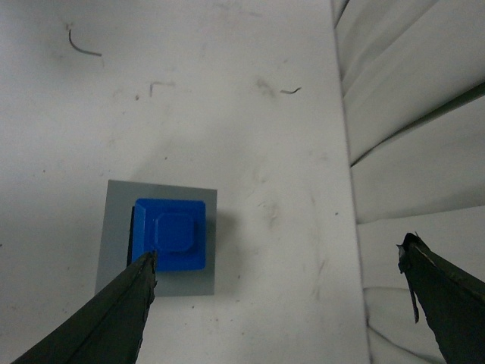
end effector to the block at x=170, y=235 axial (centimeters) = 6.1
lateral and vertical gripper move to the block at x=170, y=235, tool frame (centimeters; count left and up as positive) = [5.0, -4.3]
